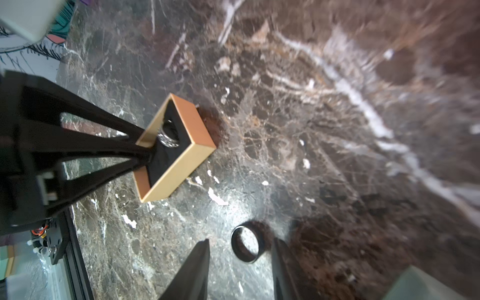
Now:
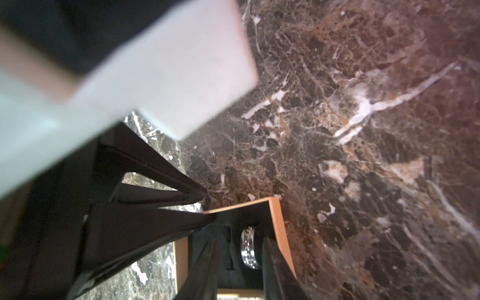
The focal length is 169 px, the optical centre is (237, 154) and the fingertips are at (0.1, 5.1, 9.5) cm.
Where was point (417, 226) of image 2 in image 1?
[273, 66]
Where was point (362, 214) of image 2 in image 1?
[244, 81]
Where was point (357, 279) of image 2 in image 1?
[251, 126]
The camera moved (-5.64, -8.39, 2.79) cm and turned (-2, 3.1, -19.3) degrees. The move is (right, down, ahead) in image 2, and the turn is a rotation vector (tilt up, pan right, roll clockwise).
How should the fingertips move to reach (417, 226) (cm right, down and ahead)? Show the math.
Same point in image 1: (273, 66)
Lens distortion: small
Without the rotation = (273, 66) rotated by (2, -3.1, 19.3) degrees = (292, 75)
Parallax in y = 75 - 226 = -151 px
Pixels from centre = 75 - 154 = -79 px
Depth = (focal length · move down - pixels from centre · move ahead) / parallax = (169 · (-8.39) - (-79) · 2.79) / (-151) = (-1417.91 - (-220.41)) / (-151) = -1197.5 / (-151) = 7.9 cm
Right of the camera ≈ 8.4 cm
Down from the camera ≈ 3.2 cm
Offset = (right, down, depth) - fingertips = (8.4, 3.2, 7.9) - (0.1, 5.1, 9.5) = (8.3, -1.9, -1.6) cm
Would closing now pinch that exact spot? no
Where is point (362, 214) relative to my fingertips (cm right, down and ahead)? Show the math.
Same point in image 1: (244, 81)
Lens distortion: small
Without the rotation = (244, 81) rotated by (2, -3.1, 19.3) degrees = (260, 79)
Parallax in y = 79 - 214 = -135 px
Pixels from centre = 79 - 154 = -75 px
Depth = (focal length · move down - pixels from centre · move ahead) / parallax = (169 · (-8.39) - (-75) · 2.79) / (-135) = (-1417.91 - (-209.25)) / (-135) = -1208.66 / (-135) = 9.0 cm
Right of the camera ≈ 6.7 cm
Down from the camera ≈ 3.0 cm
Offset = (right, down, depth) - fingertips = (6.7, 3.0, 9.0) - (0.1, 5.1, 9.5) = (6.6, -2.1, -0.5) cm
Would closing now pinch that exact spot? no
